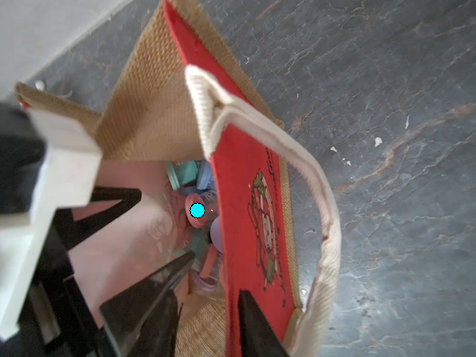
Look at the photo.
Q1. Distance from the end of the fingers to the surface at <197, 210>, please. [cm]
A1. It's 17.3 centimeters.

